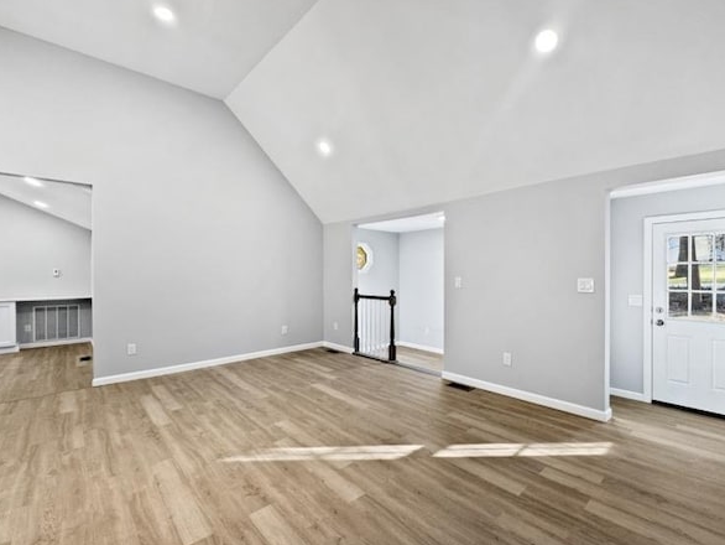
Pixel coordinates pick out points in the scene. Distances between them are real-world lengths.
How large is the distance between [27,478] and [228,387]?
1844 millimetres

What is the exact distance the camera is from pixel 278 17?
129 inches

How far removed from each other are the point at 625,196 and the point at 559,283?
1.38 meters

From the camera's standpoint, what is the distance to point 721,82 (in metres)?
2.10

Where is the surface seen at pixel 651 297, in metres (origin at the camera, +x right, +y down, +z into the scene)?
(3.08, 0.27, 3.48)

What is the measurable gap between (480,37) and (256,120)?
3317mm

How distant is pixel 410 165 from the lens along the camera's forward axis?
13.0 ft

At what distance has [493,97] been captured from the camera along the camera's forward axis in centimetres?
285

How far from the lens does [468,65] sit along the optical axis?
9.01 ft

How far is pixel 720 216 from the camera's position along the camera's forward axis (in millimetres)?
3079

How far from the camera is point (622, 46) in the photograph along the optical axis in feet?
7.13

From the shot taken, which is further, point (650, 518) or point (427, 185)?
point (427, 185)

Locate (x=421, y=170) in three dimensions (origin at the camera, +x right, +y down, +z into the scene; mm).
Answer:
(695, -1192, 3934)

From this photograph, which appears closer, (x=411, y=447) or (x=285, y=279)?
(x=411, y=447)

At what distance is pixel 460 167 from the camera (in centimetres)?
362

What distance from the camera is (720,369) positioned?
120 inches

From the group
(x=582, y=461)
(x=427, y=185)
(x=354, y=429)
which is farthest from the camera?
(x=427, y=185)

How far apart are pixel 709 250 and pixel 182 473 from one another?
4899 millimetres

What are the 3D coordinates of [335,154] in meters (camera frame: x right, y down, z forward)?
(-0.34, -1.56, 4.47)

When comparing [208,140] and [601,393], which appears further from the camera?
[208,140]

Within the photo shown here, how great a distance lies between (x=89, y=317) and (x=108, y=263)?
3700 mm

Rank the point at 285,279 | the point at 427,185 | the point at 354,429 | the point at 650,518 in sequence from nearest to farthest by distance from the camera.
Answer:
1. the point at 650,518
2. the point at 354,429
3. the point at 427,185
4. the point at 285,279

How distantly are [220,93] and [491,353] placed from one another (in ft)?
16.0
